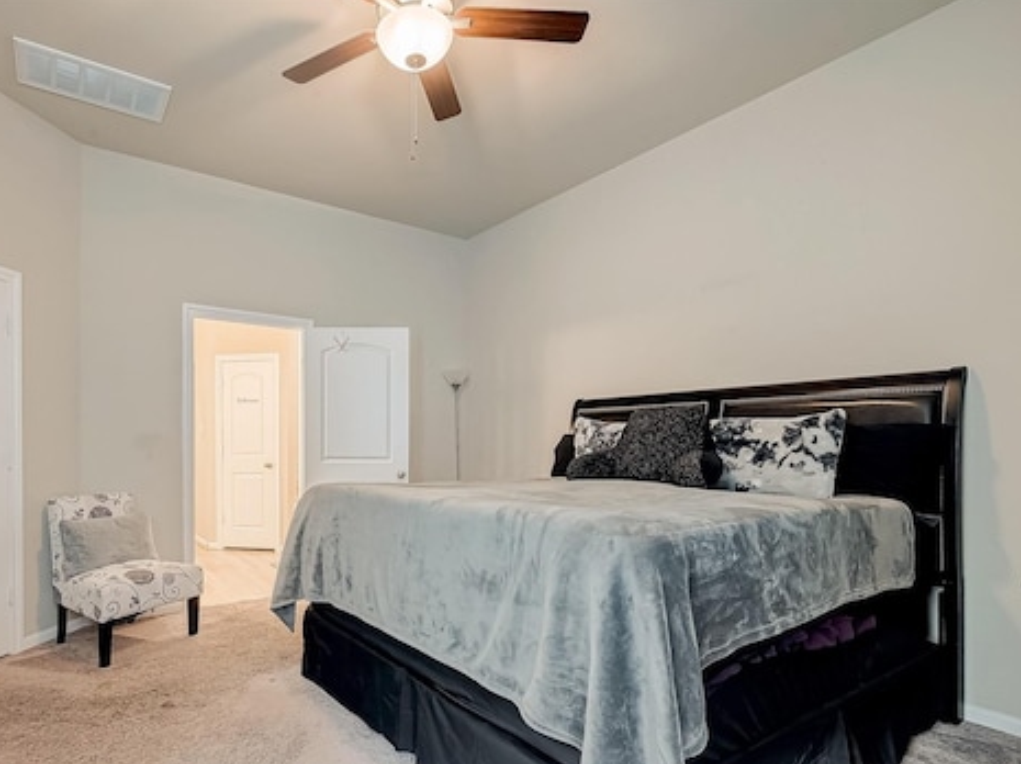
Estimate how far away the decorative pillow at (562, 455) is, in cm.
385.9
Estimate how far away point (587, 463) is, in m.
3.203
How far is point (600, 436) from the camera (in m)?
3.537
